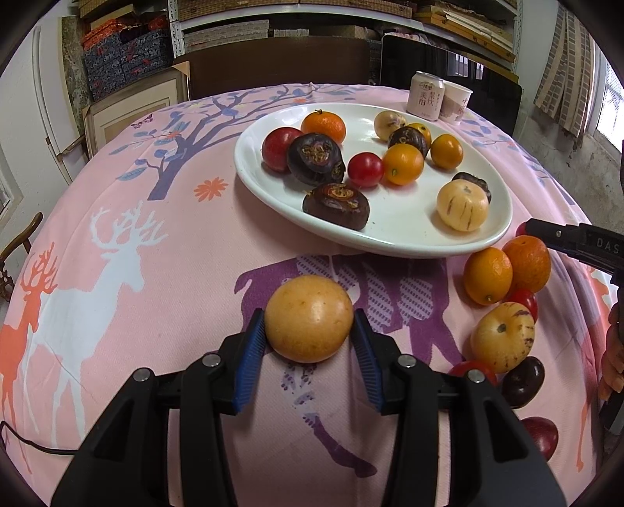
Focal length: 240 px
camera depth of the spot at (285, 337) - 10.2 cm
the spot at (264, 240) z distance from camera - 16.3 cm
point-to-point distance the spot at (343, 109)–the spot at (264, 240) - 21.9 cm
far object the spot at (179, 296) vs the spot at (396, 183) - The spot at (396, 183)
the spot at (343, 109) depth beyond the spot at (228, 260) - 11.2 cm
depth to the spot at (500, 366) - 8.4 cm
